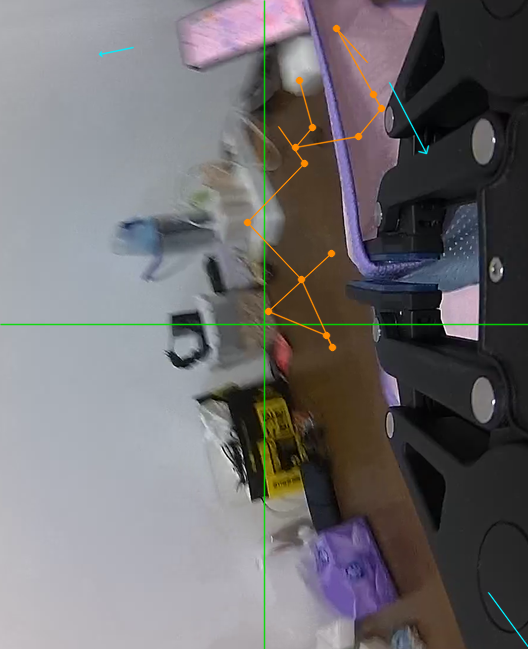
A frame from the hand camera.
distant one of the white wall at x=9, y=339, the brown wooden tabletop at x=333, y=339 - The white wall.
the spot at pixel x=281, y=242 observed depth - 632 millimeters.
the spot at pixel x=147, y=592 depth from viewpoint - 633 millimeters.
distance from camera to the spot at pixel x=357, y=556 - 492 millimeters.
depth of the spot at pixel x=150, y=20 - 973 millimeters.
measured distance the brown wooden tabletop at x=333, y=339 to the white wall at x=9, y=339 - 555 millimeters.
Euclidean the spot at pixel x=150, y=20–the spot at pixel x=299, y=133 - 834 millimeters.
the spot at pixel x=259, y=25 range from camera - 381 millimeters.
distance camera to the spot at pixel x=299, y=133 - 509 millimeters.
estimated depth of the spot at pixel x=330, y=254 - 505 millimeters.
